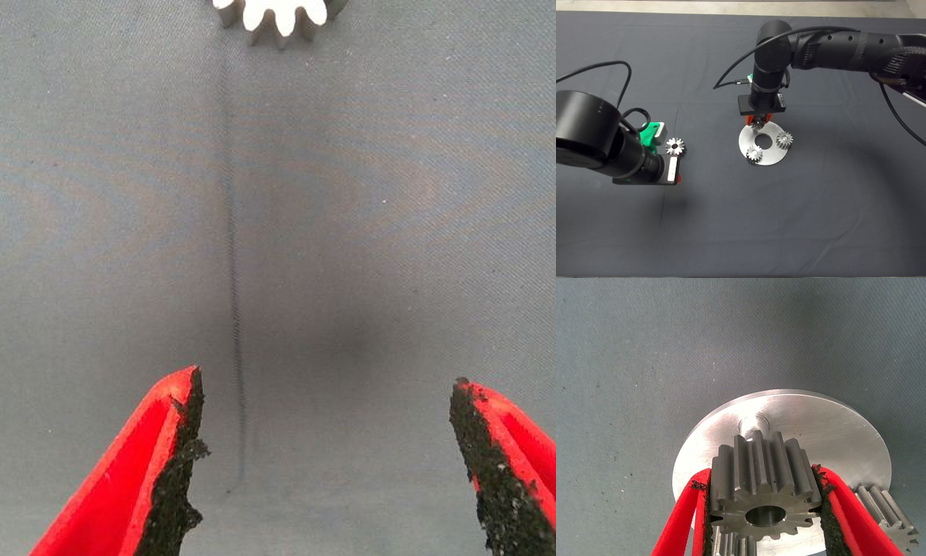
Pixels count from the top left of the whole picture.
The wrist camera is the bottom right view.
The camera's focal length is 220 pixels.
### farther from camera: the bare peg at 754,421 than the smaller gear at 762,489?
yes

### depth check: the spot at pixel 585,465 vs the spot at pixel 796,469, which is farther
the spot at pixel 585,465

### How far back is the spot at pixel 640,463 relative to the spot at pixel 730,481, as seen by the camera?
approx. 2.5 in

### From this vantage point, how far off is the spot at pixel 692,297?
approx. 4.0 in

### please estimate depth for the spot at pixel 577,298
approx. 4.1 in

